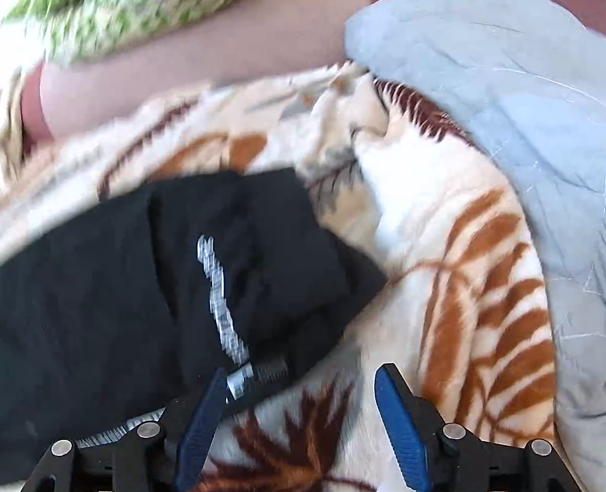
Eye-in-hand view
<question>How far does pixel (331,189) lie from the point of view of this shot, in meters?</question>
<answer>Approximately 0.247 meters.</answer>
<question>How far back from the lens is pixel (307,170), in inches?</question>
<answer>The depth is 10.4 inches.</answer>
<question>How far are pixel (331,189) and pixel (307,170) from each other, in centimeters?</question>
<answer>approx 3.3 centimeters</answer>
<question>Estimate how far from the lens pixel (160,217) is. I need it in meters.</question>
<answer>It's about 0.173 meters away.</answer>
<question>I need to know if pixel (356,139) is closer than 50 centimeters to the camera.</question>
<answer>yes</answer>
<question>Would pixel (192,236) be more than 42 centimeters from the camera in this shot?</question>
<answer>no</answer>
